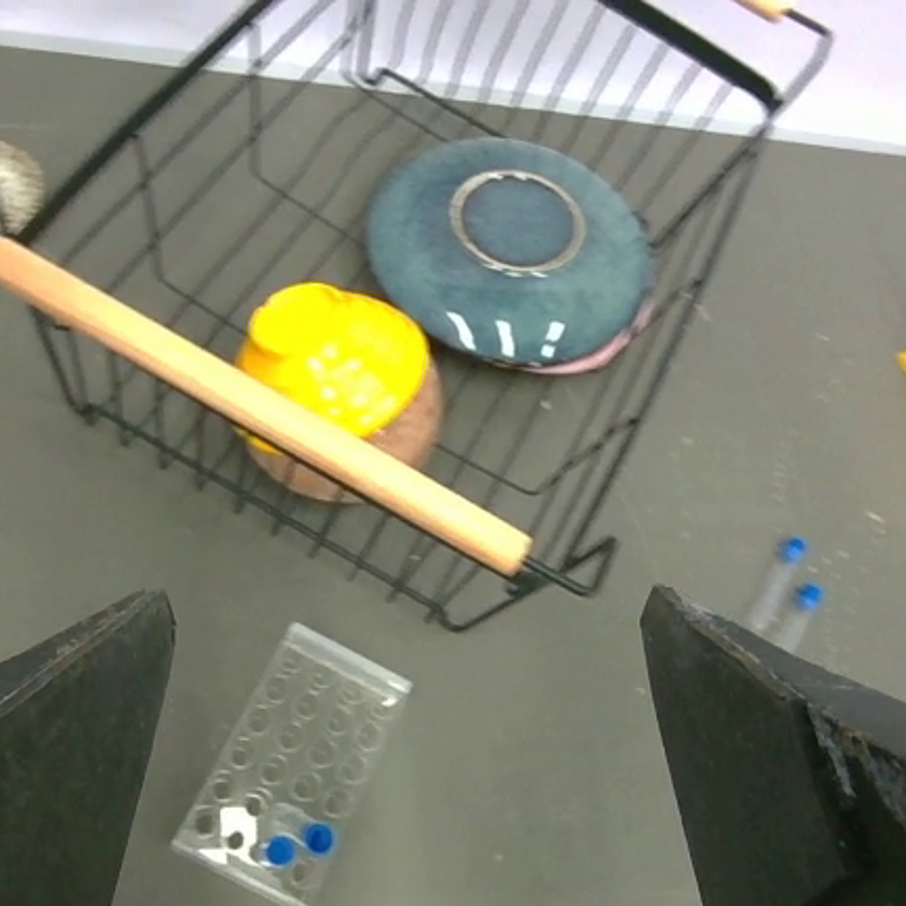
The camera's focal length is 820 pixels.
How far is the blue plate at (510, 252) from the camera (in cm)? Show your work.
Actual size ≈ 20.6 cm
Edges: (371, 205), (644, 296)
Size in the image = √((644 − 371)² + (296 − 205)²) = 288 px
Distance = focal length × actual size ÷ size in the image = 820 × 20.6 ÷ 288 = 58.7 cm
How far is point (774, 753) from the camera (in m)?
0.095
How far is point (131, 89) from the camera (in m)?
0.630
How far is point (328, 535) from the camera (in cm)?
51.9
